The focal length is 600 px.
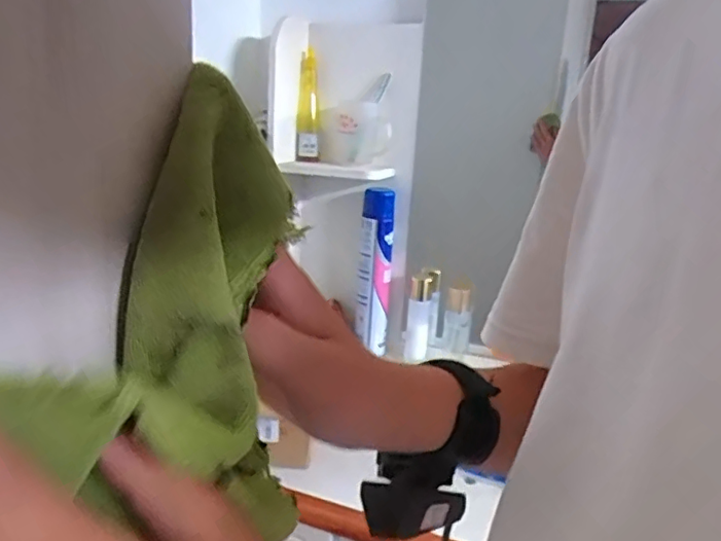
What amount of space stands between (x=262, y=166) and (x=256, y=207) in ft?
0.052

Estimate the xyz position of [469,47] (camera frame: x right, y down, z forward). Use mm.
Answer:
(219, -447, 1201)

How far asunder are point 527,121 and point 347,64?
75.5cm

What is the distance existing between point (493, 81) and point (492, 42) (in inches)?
3.94

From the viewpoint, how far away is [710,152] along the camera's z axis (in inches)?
8.38

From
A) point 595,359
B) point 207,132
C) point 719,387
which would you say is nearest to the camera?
point 719,387

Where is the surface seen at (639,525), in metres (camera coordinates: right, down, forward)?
(0.094, 0.086, 0.203)

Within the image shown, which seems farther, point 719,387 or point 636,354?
point 636,354

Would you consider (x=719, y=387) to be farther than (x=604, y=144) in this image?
No

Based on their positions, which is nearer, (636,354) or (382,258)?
(636,354)

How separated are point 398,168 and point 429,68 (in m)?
0.185

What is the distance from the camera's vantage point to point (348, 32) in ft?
3.385

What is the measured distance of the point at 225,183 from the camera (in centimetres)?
21.7

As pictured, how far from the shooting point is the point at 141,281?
196 millimetres

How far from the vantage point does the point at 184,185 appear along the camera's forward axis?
0.672 ft

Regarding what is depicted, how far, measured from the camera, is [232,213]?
221mm

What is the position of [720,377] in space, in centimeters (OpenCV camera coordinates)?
(11.2, 3.3, 18.7)

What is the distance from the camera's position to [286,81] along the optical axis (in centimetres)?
105.1

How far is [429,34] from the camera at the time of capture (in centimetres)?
103.8

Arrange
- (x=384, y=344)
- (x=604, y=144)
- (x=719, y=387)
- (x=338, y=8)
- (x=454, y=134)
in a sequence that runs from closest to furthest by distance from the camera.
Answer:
1. (x=719, y=387)
2. (x=604, y=144)
3. (x=338, y=8)
4. (x=384, y=344)
5. (x=454, y=134)

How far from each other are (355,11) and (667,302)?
3.049 ft

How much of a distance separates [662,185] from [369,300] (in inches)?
34.96

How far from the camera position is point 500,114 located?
58.18 inches
